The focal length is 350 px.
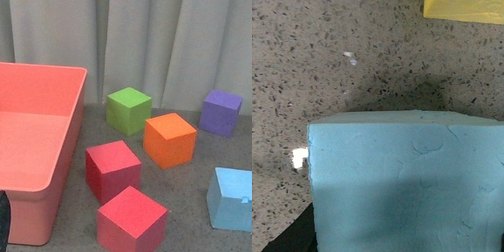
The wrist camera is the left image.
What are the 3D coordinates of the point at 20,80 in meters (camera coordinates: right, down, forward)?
(-0.195, -0.083, 0.643)

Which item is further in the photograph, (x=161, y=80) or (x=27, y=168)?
(x=161, y=80)

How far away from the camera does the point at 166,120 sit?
0.574 metres

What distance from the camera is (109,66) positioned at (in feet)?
2.273

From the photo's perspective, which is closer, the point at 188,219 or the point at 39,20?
the point at 188,219

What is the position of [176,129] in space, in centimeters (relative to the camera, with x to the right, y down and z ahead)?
(8.0, 0.6, 55.3)

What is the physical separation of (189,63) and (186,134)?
0.195 meters

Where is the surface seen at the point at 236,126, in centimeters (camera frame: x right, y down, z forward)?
(21.9, 0.2, 69.2)

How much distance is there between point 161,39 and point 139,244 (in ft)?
1.427

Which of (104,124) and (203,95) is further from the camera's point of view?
(203,95)

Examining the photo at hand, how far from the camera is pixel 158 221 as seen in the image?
0.393m

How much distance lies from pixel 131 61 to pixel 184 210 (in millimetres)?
325

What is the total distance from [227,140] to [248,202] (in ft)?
0.754

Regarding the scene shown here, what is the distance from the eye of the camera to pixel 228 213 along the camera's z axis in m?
0.442

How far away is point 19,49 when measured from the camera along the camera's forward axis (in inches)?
27.51

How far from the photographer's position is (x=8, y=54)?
71.6 cm

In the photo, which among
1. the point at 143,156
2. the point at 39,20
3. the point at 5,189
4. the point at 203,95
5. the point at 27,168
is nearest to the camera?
the point at 5,189

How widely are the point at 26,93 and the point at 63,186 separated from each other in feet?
0.807

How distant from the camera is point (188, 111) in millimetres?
735

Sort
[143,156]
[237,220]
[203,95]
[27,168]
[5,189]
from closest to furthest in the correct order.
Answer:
1. [5,189]
2. [237,220]
3. [27,168]
4. [143,156]
5. [203,95]

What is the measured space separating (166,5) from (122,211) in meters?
0.419

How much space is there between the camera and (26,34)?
2.240 ft

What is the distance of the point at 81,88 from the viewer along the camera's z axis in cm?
57.8
